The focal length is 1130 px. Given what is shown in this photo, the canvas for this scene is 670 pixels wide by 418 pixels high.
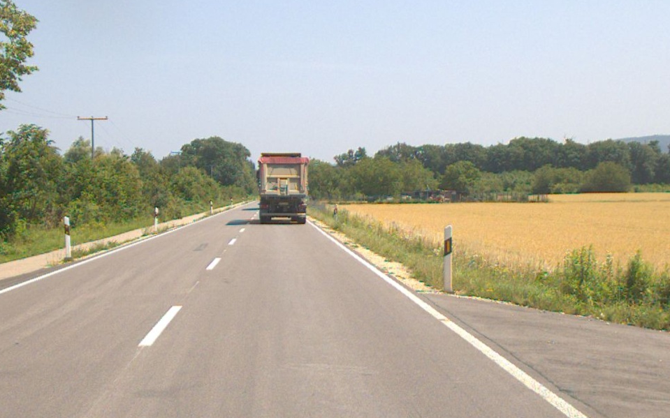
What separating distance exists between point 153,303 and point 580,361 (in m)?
7.01

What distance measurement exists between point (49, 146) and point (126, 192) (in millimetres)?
7183

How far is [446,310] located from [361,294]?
8.52 feet

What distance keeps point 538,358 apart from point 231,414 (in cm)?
394

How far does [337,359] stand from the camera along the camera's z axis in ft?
34.2

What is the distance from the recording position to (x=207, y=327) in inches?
509

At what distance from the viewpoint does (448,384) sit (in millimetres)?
9227

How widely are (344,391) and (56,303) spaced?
28.5 ft

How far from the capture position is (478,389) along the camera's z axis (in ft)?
29.6

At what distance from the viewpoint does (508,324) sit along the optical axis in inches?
534

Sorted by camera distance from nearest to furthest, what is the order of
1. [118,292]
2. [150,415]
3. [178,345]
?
[150,415] → [178,345] → [118,292]

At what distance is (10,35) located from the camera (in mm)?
35826

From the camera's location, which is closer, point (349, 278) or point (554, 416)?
point (554, 416)

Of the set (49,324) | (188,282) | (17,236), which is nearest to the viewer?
(49,324)

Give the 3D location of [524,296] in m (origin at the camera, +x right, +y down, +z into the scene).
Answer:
(2.91, 1.28, 17.49)

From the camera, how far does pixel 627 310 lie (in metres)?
15.9

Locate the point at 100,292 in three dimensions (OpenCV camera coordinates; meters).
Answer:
(-3.85, 1.31, 18.43)

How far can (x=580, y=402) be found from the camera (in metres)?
8.38

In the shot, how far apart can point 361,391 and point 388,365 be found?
1.43m

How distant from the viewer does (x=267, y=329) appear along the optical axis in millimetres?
12862

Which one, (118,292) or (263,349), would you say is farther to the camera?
(118,292)

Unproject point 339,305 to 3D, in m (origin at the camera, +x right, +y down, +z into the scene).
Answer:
(0.07, 1.27, 15.69)

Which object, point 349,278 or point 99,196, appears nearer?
point 349,278
